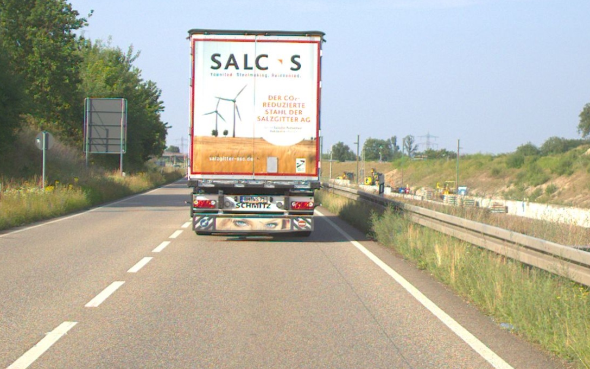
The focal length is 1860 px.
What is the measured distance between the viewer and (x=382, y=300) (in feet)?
69.8

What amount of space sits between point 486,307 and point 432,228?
44.9 ft

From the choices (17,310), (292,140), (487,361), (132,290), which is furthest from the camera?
(292,140)

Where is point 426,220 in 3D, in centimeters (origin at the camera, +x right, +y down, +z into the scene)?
(237, 65, 3367)

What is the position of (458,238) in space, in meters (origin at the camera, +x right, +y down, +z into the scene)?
(2.60, 0.85, 29.52)

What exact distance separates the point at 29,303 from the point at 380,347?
5694 millimetres

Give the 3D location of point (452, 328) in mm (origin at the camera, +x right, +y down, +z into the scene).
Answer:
(1513, 1374, 17915)

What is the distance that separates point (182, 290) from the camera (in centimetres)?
2271

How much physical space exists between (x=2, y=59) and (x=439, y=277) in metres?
51.1

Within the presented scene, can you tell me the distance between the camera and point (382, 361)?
14.9 metres

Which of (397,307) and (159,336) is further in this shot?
(397,307)

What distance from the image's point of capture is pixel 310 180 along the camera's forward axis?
115 feet

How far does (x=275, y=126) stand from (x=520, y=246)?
13185 mm

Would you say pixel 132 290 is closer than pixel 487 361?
No

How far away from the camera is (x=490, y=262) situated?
22484 mm

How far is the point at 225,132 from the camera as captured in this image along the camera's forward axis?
115 ft

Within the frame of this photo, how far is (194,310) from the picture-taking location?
19.7m

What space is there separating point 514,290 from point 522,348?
2914mm

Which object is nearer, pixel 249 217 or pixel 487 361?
pixel 487 361

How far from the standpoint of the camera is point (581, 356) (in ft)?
47.0

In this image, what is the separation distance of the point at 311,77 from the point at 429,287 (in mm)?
11732

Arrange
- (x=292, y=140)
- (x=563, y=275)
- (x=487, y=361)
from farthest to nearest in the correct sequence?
1. (x=292, y=140)
2. (x=563, y=275)
3. (x=487, y=361)

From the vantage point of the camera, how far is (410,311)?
19737mm
